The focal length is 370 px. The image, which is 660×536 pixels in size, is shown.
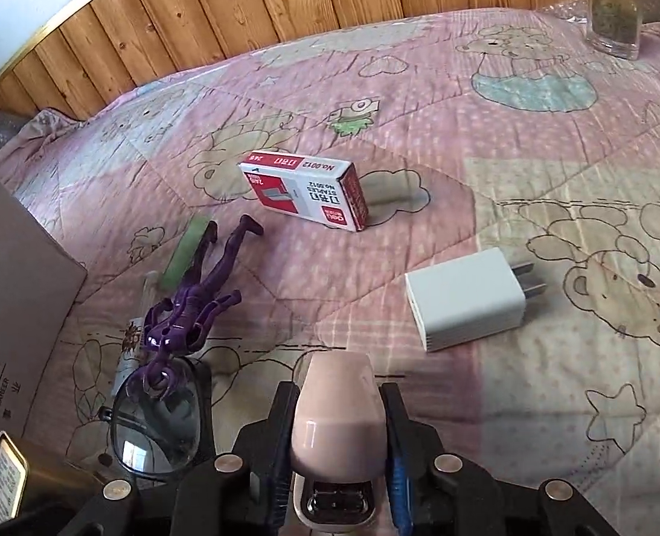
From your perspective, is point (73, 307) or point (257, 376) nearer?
point (257, 376)

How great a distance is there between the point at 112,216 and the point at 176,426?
0.23 metres

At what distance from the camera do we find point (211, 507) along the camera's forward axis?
0.06 meters

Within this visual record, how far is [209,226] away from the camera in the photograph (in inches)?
7.71

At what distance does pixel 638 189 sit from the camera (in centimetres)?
16.0

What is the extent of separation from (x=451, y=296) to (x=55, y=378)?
0.25 meters

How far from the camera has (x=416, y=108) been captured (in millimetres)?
257

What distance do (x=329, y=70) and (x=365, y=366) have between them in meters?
0.33

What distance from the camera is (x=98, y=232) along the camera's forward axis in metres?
0.29

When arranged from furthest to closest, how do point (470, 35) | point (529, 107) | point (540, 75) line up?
point (470, 35)
point (540, 75)
point (529, 107)

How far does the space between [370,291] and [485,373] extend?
0.06 meters

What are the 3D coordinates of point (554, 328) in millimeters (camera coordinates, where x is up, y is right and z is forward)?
(-24, 93, 132)

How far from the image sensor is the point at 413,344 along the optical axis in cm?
14.7

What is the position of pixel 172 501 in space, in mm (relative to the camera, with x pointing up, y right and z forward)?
(-50, -35, 63)

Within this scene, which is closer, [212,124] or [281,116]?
[281,116]

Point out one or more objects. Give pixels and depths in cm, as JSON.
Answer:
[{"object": "white charger", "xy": [467, 299], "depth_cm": 13.2}, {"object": "red staple box", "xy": [304, 185], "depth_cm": 18.5}, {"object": "pink stapler", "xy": [336, 422], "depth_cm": 8.1}]

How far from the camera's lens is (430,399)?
131mm

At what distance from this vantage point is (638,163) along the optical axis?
17.2 cm
